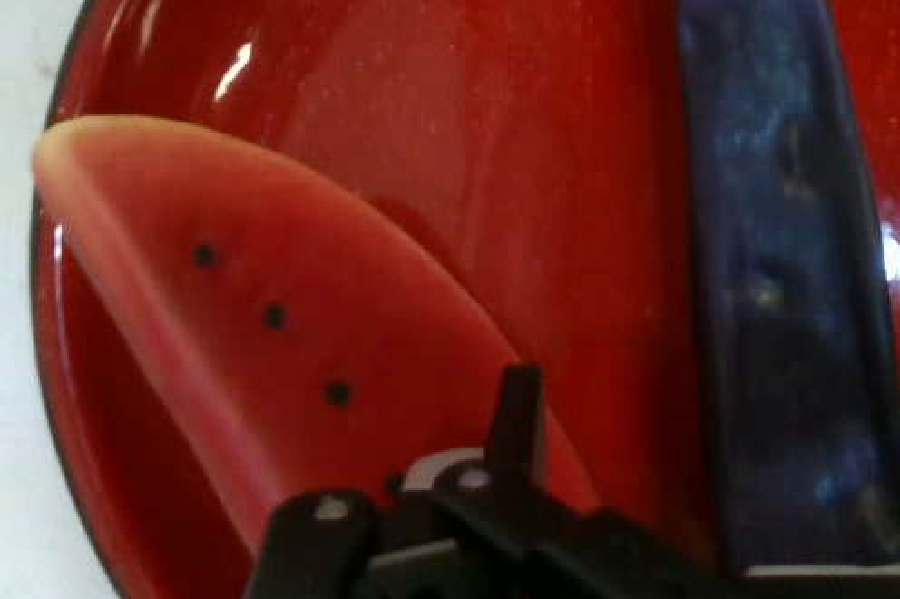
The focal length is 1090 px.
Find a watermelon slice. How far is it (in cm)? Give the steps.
Location: (316, 356)
Opposite edges: (186, 124), (395, 472)
Apparent span = √((395 − 186)² + (472 − 124)²) = 406 px
Actual span ≈ 7.1 cm
Distance = focal length × actual span ÷ apparent span = 1090 × 7.1 ÷ 406 = 19.1 cm
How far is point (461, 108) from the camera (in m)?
0.241
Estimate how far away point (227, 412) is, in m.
0.167
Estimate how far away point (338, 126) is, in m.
0.244
